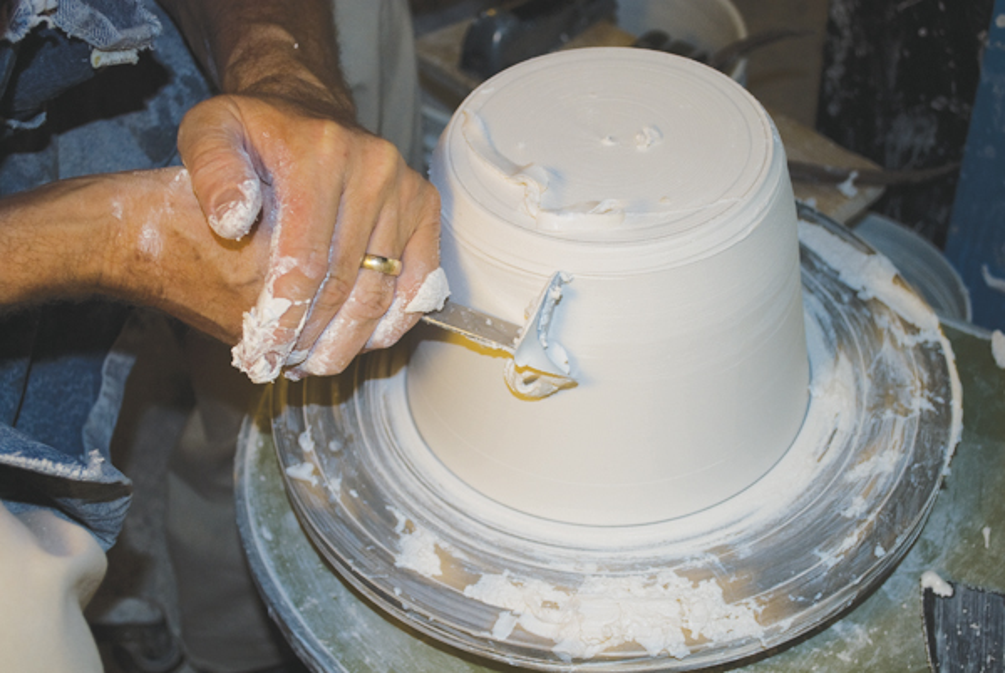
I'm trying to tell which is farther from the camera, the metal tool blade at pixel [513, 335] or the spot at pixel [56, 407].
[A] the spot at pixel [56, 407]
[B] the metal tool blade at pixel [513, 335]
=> [A] the spot at pixel [56, 407]
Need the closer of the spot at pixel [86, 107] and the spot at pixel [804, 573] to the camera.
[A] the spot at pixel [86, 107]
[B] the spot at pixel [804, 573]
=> [B] the spot at pixel [804, 573]
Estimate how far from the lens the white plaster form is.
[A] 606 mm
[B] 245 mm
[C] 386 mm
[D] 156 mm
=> [A] 606 mm
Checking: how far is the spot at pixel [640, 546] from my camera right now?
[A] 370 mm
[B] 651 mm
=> [B] 651 mm
